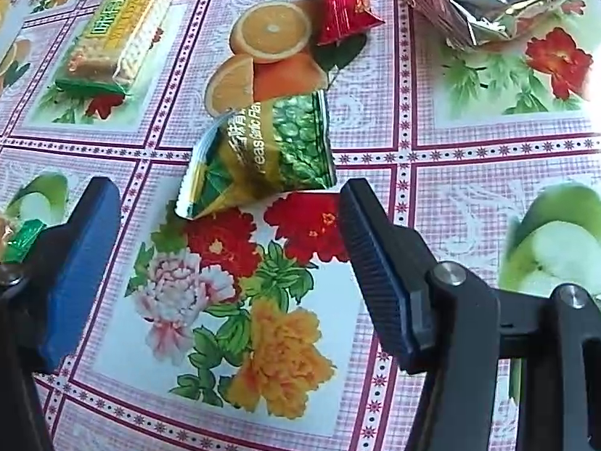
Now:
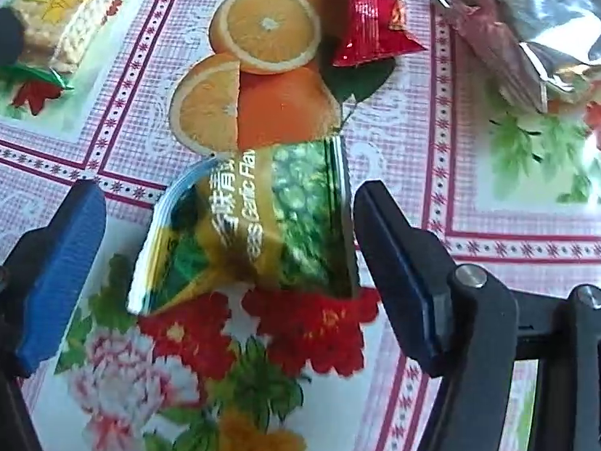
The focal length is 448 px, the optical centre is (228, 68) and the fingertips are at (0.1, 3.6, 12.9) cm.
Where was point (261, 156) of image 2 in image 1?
[264, 106]
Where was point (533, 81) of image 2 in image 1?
[463, 26]
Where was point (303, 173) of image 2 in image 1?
[296, 115]
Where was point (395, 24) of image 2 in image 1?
[359, 8]
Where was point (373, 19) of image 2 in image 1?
[343, 8]
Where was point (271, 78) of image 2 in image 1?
[276, 64]
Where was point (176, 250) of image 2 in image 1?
[209, 172]
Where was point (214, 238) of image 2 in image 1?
[233, 157]
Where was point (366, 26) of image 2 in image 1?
[338, 14]
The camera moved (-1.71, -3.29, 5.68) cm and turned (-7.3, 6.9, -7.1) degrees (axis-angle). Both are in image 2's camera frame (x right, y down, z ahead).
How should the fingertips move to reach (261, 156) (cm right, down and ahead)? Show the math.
Match in image 1: (264, 106)
Lens distortion: small
Corrected for the turn = (264, 106) rotated by (7.3, -6.9, 7.1) degrees = (209, 50)
Disparity in y = 50 - 156 = -106 px
Pixels from centre = 50 - 68 = -18 px
Depth = (focal length * move down - pixels from centre * move ahead) / disparity = (448 * (-3.29) - (-18) * 5.68) / (-106) = (-1473.92 - (-102.24)) / (-106) = -1371.68 / (-106) = 12.9 cm
Right of the camera = (x - centre x) * depth / focal length = (261 - 228) * 12.9 / 448 = 1.0 cm
Down from the camera = (y - centre y) * depth / focal length = (156 - 68) * 12.9 / 448 = 2.5 cm
Offset = (right, down, depth) - fingertips = (1.0, 2.5, 12.9) - (0.1, 3.6, 12.9) = (0.9, -1.1, 0.0) cm
Between the fingers? maybe
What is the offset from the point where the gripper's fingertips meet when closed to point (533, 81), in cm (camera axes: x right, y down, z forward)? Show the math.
Match in image 1: (463, 26)
Lens distortion: too large to triangulate
Estimated depth ~ 11.9 cm
Right of the camera ~ 9.7 cm
Down from the camera ~ 0.4 cm
Offset = (right, down, depth) - fingertips = (9.7, 0.4, 11.9) - (0.1, 3.6, 12.9) = (9.6, -3.2, -1.0) cm
Between the fingers? no
